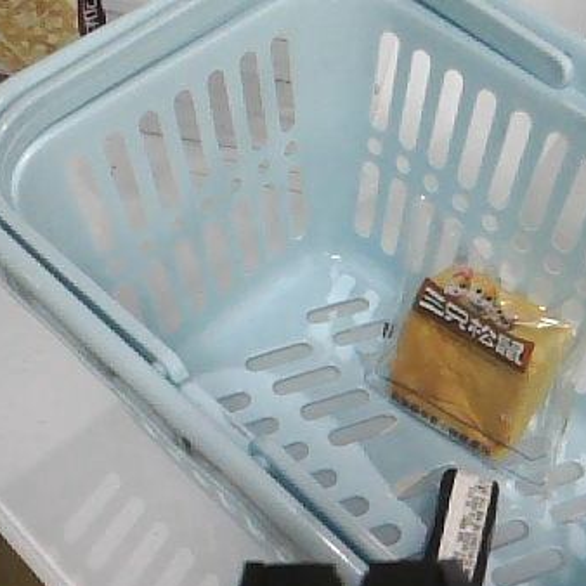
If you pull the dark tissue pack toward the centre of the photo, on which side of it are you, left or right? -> left
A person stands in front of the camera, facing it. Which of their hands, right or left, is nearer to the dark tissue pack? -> left
